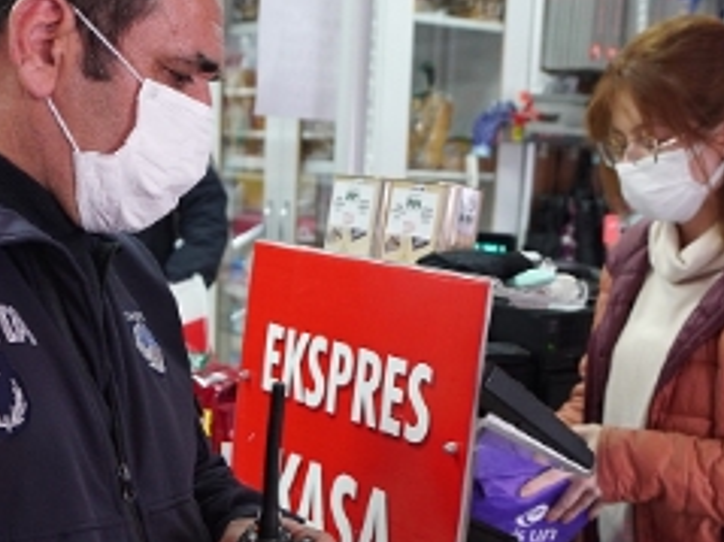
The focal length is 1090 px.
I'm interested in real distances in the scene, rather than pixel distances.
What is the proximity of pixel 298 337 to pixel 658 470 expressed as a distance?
558 millimetres

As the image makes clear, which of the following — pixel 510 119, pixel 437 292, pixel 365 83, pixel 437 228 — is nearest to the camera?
pixel 437 292

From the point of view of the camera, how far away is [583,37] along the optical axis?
4.09 m

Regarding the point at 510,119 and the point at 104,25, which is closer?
the point at 104,25

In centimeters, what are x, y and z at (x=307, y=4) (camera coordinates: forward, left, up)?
(311, 15, 75)

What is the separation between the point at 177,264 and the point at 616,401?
6.18 feet

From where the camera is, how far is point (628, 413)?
1779 millimetres

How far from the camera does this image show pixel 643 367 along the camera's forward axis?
176 cm

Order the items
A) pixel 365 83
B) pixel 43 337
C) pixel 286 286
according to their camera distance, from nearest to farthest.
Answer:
pixel 43 337
pixel 286 286
pixel 365 83

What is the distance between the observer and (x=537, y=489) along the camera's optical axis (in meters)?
1.38

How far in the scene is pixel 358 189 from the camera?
77.8 inches

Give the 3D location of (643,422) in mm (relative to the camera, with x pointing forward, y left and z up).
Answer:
(1727, -454, -244)

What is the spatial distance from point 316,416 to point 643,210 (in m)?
0.71

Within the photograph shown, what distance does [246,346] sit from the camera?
5.17 feet

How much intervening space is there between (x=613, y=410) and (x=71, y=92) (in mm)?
1137

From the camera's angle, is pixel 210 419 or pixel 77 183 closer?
pixel 77 183

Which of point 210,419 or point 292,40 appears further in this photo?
point 292,40

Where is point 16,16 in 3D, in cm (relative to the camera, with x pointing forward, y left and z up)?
(97, 30, 22)

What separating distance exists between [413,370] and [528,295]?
0.56 metres

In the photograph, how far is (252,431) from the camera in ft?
5.18

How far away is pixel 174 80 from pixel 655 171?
0.94 meters

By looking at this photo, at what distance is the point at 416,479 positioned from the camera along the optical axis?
1.26 metres

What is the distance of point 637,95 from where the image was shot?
173cm
